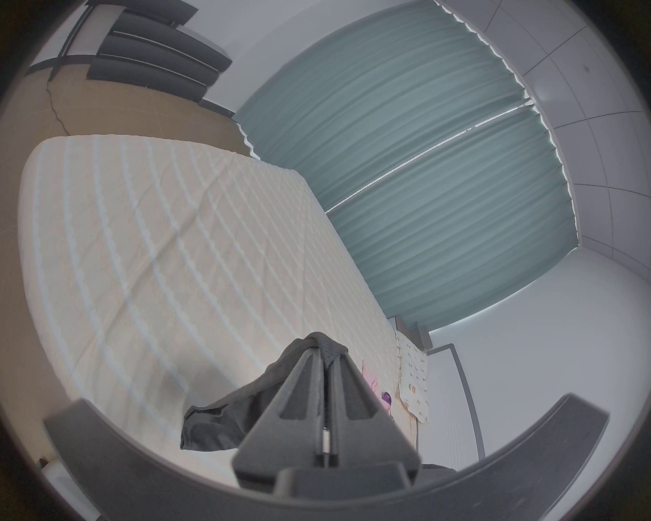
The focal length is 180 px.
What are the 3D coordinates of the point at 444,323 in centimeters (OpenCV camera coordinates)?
(132.5, 70.2, 164.7)

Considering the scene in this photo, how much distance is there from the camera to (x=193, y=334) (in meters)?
0.276

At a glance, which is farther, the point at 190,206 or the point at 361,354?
the point at 361,354

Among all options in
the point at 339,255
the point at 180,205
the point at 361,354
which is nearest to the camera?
the point at 180,205

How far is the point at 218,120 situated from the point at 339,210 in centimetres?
164.2

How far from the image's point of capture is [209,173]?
48.0 cm

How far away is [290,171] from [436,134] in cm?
128.5

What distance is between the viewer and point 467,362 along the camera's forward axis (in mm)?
1110

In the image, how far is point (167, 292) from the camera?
10.43 inches

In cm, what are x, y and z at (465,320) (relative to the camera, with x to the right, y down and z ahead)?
(150.7, 65.0, 152.0)

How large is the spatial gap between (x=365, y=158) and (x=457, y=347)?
1.941 meters

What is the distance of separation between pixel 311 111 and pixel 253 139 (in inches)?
28.54

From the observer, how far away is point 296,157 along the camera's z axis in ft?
5.192

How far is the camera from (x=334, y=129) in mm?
1397

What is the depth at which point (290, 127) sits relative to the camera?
59.04 inches

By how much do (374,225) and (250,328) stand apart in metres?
1.429

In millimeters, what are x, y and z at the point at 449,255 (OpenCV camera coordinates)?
(1177, -42, 1443)

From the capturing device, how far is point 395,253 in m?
1.597

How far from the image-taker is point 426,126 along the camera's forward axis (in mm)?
1150

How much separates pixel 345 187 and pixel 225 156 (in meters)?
1.149

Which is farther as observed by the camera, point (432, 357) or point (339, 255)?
point (432, 357)

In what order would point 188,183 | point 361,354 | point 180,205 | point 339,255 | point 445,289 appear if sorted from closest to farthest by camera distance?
point 180,205 < point 188,183 < point 361,354 < point 339,255 < point 445,289

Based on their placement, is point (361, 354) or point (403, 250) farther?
point (403, 250)
